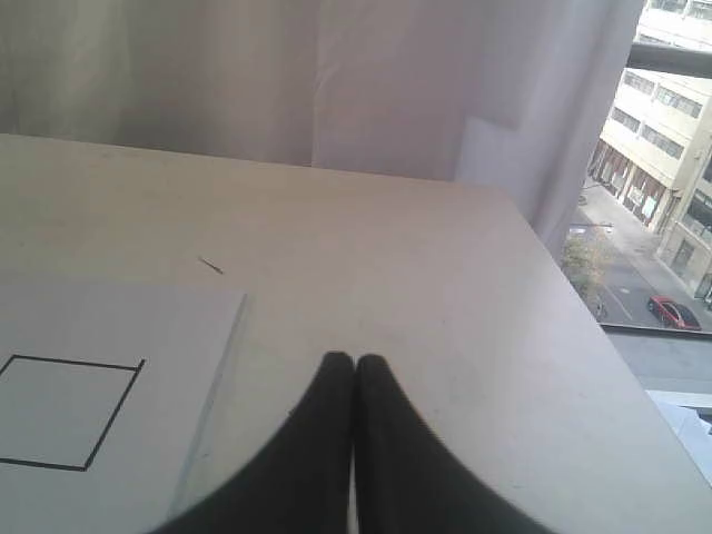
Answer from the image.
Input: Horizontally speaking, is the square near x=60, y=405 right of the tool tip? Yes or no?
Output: no
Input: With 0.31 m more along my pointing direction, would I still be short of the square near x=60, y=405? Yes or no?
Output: no
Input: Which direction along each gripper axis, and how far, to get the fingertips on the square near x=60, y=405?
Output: left: 0.175 m, down: 0.136 m and forward: 0.179 m
